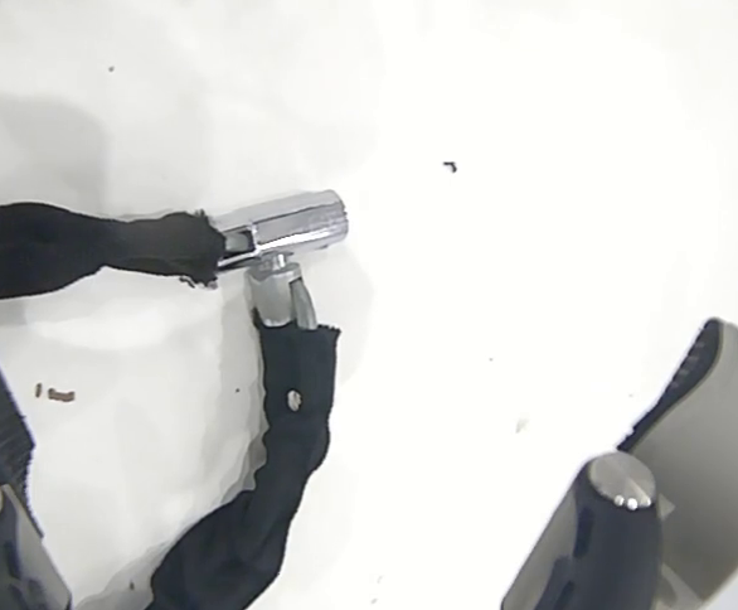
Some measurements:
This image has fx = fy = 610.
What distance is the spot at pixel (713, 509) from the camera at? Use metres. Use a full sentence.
Measured from the camera, the spot at pixel (713, 509) is 0.081 metres away.
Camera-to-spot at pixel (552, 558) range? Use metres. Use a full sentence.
The range from the camera to the spot at pixel (552, 558) is 0.079 metres.
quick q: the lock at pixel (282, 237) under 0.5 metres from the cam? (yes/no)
yes
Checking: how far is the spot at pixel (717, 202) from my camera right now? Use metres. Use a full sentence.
The distance from the camera to the spot at pixel (717, 202) is 0.344 metres.
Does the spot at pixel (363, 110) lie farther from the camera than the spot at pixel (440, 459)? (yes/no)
no
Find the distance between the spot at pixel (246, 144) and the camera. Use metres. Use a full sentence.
The depth of the spot at pixel (246, 144) is 0.198 metres.
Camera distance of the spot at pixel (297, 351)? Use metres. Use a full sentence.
The camera sees the spot at pixel (297, 351) at a depth of 0.201 metres.
